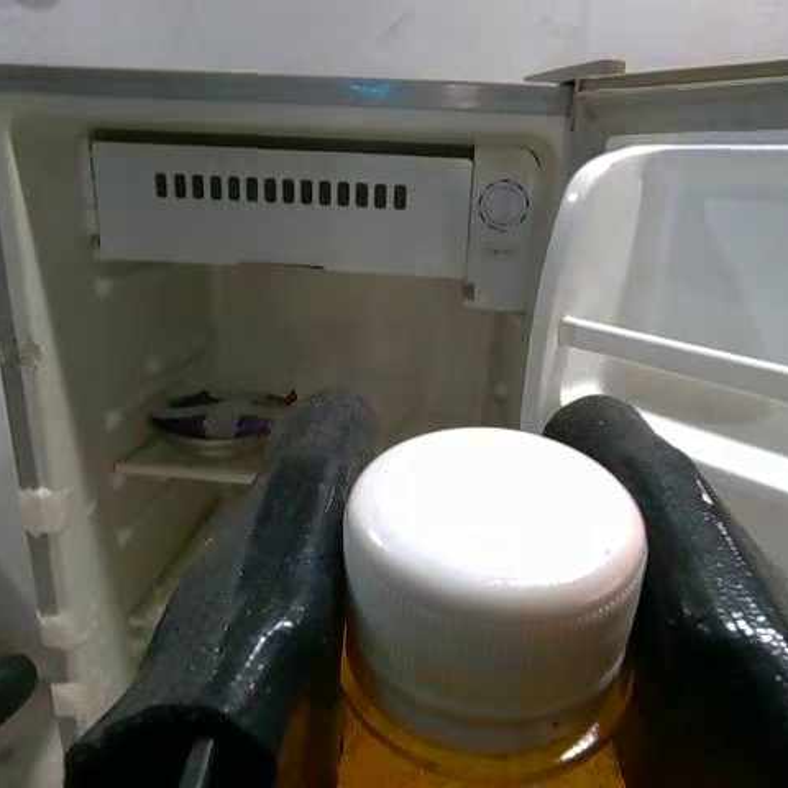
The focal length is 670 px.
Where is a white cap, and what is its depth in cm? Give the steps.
Position in the image: (498, 542)
Edges: (495, 429), (495, 752)
Apparent span = 752 - 429 = 323 px
Real span ≈ 3.2 cm
Depth = focal length × real span / apparent span = 670 × 3.2 / 323 = 6.6 cm
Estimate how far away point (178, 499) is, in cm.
73.2
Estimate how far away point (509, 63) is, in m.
0.770
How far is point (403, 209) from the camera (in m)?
0.525
